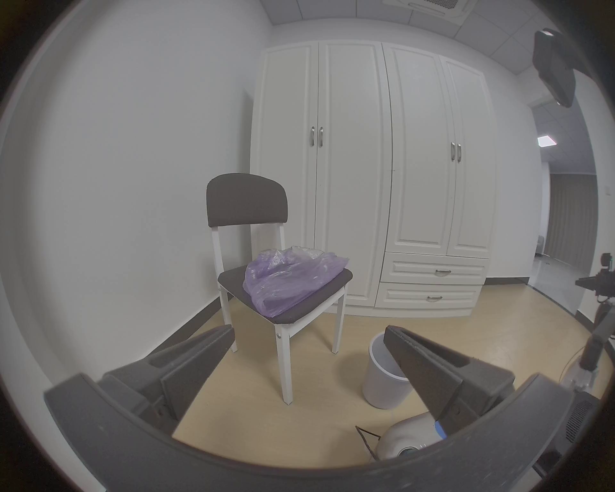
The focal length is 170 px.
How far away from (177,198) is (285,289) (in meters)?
0.724

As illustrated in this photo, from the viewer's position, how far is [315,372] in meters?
0.611

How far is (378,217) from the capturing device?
0.838 metres

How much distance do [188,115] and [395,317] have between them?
1693 millimetres

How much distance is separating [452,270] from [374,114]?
1008mm

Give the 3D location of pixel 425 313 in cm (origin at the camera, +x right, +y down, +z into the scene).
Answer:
(78.8, 44.3, 91.9)

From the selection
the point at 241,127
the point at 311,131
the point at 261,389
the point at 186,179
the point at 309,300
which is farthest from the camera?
the point at 241,127

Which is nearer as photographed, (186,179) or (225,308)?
(225,308)

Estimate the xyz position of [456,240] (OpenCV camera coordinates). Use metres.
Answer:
(0.879, -0.037, 0.774)

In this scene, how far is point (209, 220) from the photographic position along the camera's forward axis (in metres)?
0.526

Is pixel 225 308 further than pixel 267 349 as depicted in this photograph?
No

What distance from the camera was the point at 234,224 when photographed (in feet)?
2.001

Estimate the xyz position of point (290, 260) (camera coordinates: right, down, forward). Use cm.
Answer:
(-6.2, 4.8, 60.4)

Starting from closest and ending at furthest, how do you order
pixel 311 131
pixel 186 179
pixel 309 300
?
pixel 309 300 → pixel 186 179 → pixel 311 131

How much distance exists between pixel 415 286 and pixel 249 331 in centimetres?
101.5

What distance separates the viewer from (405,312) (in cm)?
94.4

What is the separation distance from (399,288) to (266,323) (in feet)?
2.723

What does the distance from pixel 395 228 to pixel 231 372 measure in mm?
1064

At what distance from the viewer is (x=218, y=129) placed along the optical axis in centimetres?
83.9

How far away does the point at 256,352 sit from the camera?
2.313 feet

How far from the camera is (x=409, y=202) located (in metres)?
0.785

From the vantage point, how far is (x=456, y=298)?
2.774 ft
